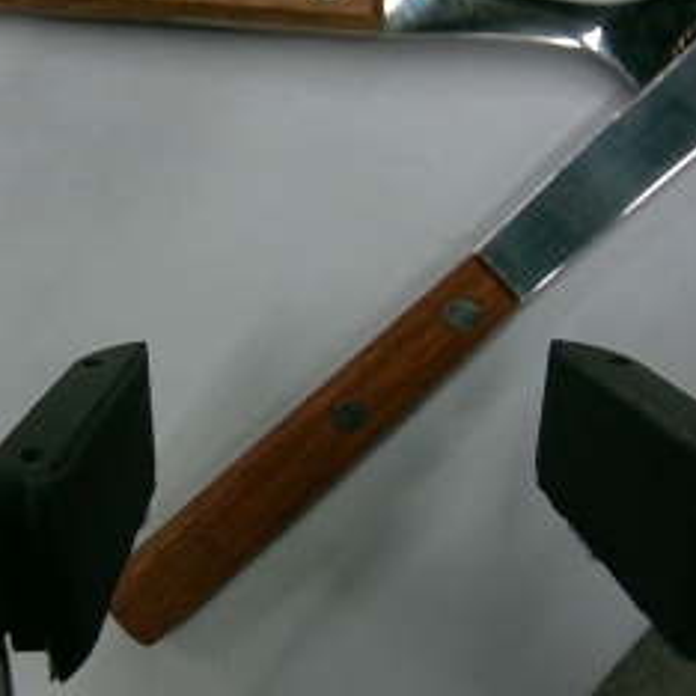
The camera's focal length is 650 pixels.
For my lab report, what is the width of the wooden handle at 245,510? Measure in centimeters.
Looks like 1.4 cm.
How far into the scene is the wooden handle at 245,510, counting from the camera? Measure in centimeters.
The depth is 12.7 cm.
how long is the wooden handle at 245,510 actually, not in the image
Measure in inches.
4.0 in end to end.
